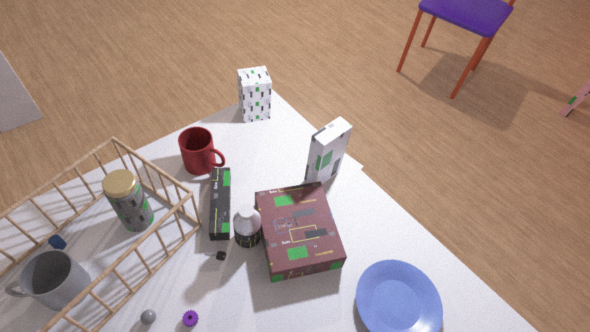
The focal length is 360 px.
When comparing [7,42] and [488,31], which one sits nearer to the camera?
[488,31]

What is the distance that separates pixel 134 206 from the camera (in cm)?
71.4

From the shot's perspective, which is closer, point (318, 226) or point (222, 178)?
point (318, 226)

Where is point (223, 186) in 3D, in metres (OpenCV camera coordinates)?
(-0.166, 0.047, 0.836)

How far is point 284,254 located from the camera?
72.5cm

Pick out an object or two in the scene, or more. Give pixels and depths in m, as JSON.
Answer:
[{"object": "box", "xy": [220, 204], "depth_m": 0.805}, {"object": "jar", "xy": [128, 199], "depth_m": 0.691}, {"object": "gear", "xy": [192, 320], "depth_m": 0.675}]

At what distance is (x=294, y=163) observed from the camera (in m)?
0.94

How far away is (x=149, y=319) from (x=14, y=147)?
1603mm

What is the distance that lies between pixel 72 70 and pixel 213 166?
1.76m

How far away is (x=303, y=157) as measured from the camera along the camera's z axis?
3.130 feet

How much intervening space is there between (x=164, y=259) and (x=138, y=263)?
5.6cm

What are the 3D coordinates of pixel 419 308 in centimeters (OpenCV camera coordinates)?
(25.5, 29.1, 73.5)

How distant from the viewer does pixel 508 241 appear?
5.469ft

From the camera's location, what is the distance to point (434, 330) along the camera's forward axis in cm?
69.5

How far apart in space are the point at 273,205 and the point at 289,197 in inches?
1.62

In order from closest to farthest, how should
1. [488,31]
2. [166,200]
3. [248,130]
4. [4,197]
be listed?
[166,200] < [248,130] < [4,197] < [488,31]

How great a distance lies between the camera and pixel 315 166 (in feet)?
2.73

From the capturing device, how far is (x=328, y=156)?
814 mm
